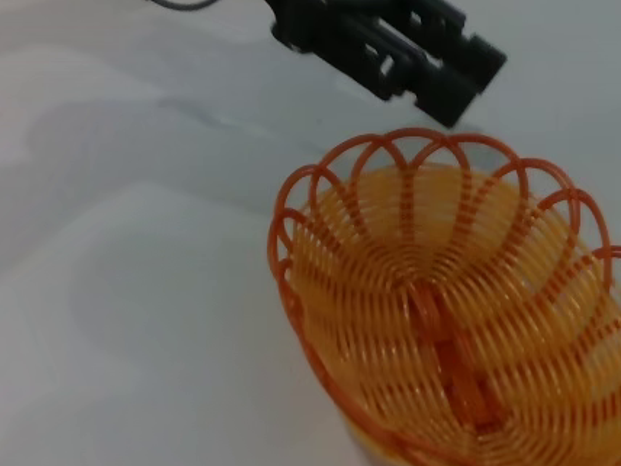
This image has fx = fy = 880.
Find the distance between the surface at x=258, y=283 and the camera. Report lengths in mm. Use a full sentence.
From the viewpoint of this photo, the surface at x=258, y=283 is 370 mm away.
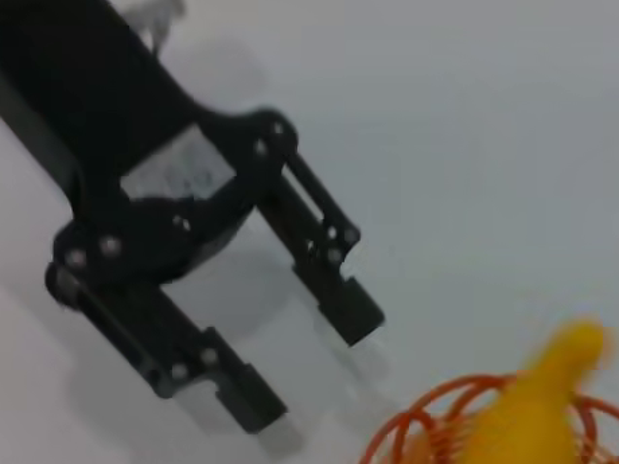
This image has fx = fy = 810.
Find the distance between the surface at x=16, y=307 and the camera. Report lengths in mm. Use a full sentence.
From the viewpoint of this photo, the surface at x=16, y=307 is 306 mm away.
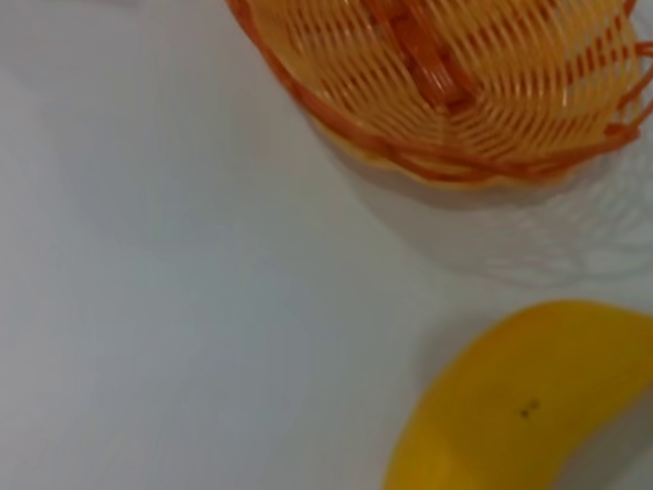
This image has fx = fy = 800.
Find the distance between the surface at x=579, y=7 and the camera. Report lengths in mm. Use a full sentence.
From the viewpoint of this photo, the surface at x=579, y=7 is 265 mm away.
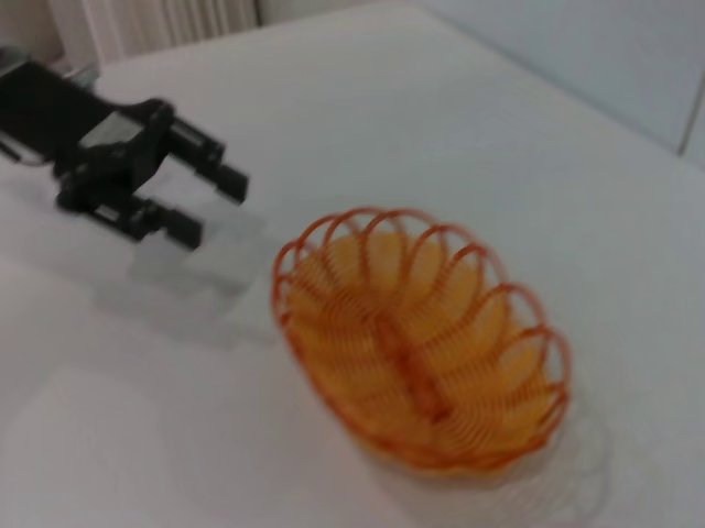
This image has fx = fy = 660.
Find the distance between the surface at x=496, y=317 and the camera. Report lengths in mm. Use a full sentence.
From the viewpoint of this photo, the surface at x=496, y=317 is 361 mm away.
